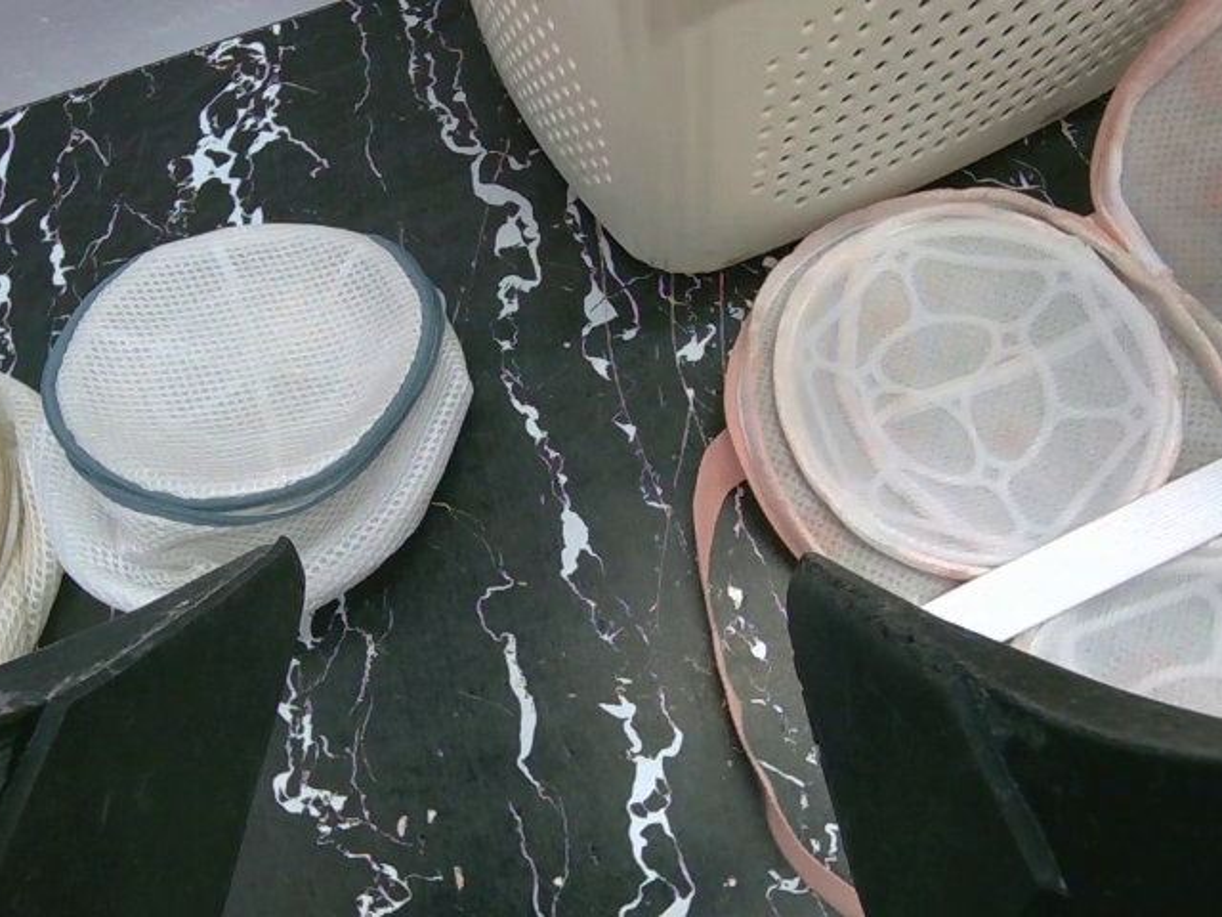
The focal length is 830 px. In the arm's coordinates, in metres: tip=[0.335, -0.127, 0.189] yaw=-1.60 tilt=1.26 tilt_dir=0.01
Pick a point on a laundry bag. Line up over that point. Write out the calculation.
Laundry bag: pixel (258, 377)
Spot straight below the gripper: (616, 690)
Offset right in the picture ≈ -0.148 m
Offset up in the picture ≈ 0.129 m
Picture right, in the arm's axes = (cos(yaw), sin(yaw)) = (cos(-1.60), sin(-1.60)) = (-0.029, -1.000)
Picture up, in the arm's axes = (-sin(yaw), cos(yaw)) = (1.000, -0.029)
Move = offset right × picture right + offset up × picture up = -0.148 × (-0.029, -1.000) + 0.129 × (1.000, -0.029) = (0.133, 0.144) m
New position = tip + move = (0.335, -0.127) + (0.133, 0.144) = (0.468, 0.017) m
Distance to move = √(0.133² + 0.144²) = 0.196 m
Lined up to begin with (within 0.02 m)? 0.196 ≥ 0.02, so no
